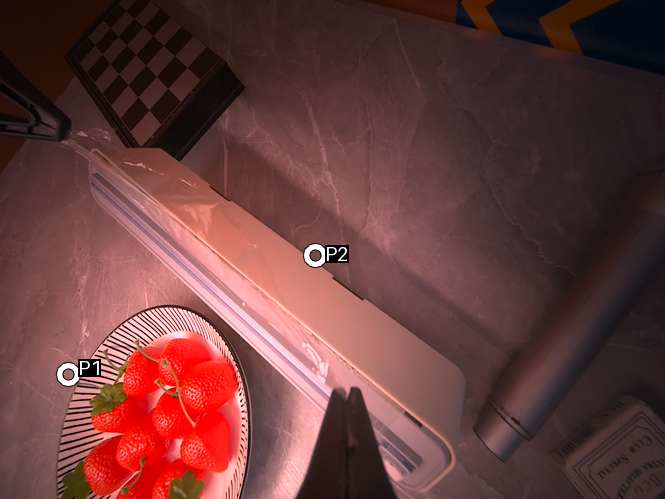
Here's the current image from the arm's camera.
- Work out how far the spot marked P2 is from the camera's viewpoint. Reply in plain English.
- I'd estimate 287 mm.
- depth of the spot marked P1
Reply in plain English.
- The spot marked P1 sits about 353 mm away.
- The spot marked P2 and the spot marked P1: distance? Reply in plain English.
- Somewhere around 333 mm.
